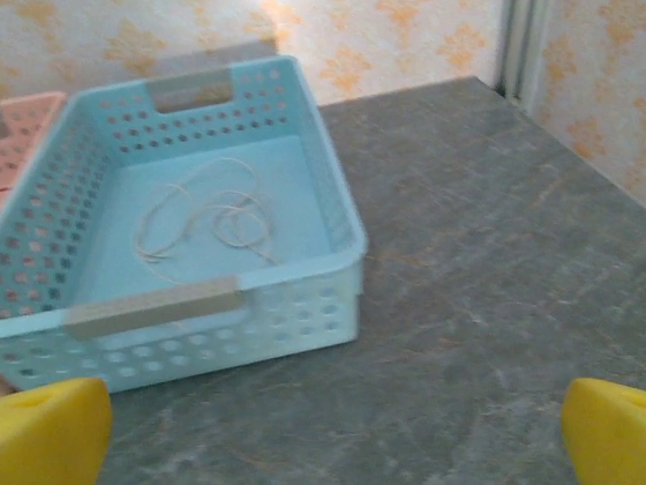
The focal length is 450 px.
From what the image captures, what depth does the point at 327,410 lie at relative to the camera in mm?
251

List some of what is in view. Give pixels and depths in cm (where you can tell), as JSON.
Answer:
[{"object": "blue basket", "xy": [194, 305], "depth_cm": 21.0}, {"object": "whitish cable", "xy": [210, 217]}]

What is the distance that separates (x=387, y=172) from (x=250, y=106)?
153mm

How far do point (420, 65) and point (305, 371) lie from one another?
0.406 m

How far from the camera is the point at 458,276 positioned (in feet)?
1.016

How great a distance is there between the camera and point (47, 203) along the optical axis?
327mm

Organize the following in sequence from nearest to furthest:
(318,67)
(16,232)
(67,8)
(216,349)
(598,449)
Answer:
(598,449) → (216,349) → (16,232) → (67,8) → (318,67)

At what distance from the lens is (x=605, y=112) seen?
436 millimetres

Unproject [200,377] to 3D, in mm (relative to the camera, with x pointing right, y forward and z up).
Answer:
(-74, 276, -81)

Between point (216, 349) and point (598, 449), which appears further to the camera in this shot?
point (216, 349)

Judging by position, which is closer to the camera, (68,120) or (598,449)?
(598,449)

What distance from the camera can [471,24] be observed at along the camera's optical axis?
509 millimetres

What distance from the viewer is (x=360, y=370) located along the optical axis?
0.874 feet

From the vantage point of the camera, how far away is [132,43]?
0.447 meters

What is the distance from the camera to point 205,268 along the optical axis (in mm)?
340

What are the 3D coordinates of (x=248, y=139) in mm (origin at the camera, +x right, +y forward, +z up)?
(-77, 468, 107)

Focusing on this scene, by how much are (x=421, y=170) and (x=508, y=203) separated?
8.4 cm

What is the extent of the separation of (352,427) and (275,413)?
44 millimetres
